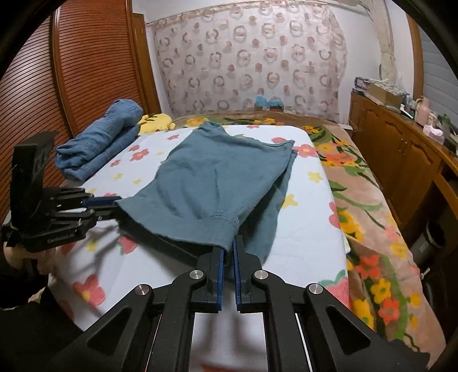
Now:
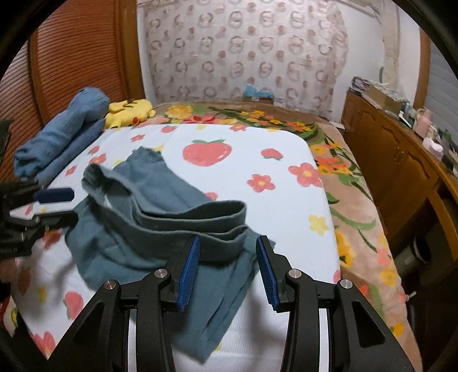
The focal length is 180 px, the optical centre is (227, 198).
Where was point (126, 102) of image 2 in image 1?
[147, 116]
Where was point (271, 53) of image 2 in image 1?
[277, 63]
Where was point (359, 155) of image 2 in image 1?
[366, 151]
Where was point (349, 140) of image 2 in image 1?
[356, 139]
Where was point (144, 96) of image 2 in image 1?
[161, 112]
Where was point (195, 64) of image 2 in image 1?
[207, 79]
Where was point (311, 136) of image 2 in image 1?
[319, 137]
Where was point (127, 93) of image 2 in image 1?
[147, 108]
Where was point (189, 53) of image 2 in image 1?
[200, 69]
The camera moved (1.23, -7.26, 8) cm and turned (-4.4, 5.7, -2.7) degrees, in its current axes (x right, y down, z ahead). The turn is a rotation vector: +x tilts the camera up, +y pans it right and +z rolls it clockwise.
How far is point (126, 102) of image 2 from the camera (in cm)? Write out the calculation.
In image 1: (147, 116)
Lens distortion: too large to triangulate
Estimated depth: about 92.7 cm
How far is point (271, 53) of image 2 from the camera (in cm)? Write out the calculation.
In image 1: (277, 63)
Lens distortion: too large to triangulate
Estimated depth: about 130.9 cm
